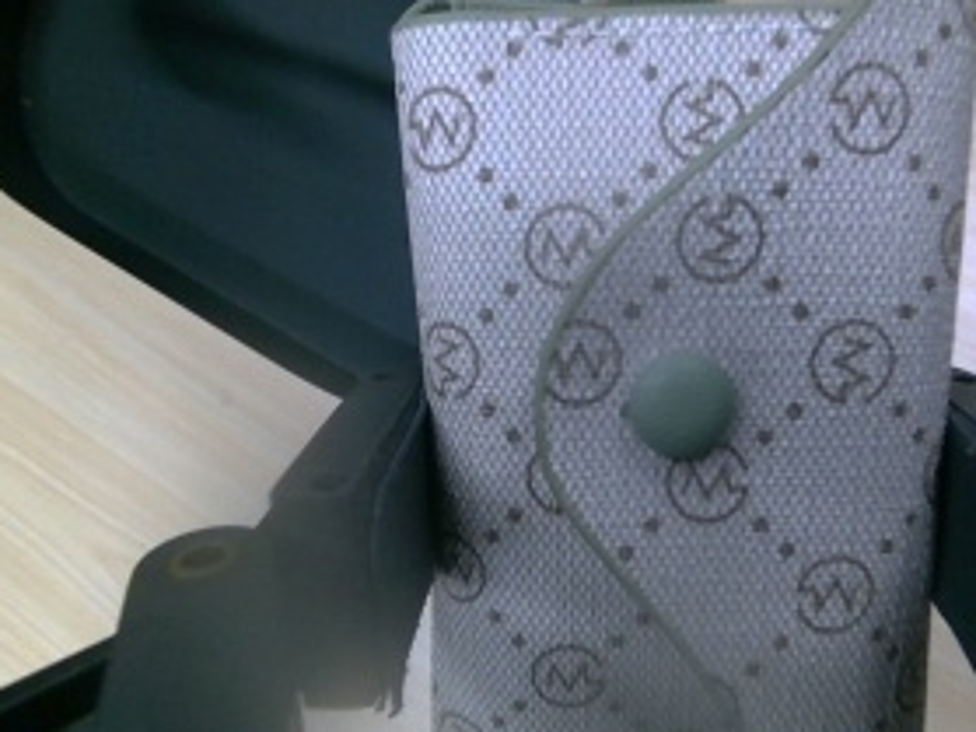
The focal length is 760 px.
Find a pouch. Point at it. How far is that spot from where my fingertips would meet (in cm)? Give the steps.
Where the fingertips would meet: at (656, 418), depth ≈ 11.2 cm
Pouch: at (697, 376), depth ≈ 7.4 cm
Ahead = object depth - fingertip depth = 7.4 - 11.2 = -3.8 cm
Right of the fingertips ≈ 0.1 cm
Down from the fingertips ≈ -0.7 cm
Straight-line distance = √(ahead² + right² + down²) = √((-3.8)² + 0.1² + (-0.7)²) = 3.9 cm
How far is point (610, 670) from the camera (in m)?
0.083
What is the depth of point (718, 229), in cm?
7.2
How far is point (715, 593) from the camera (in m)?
0.080
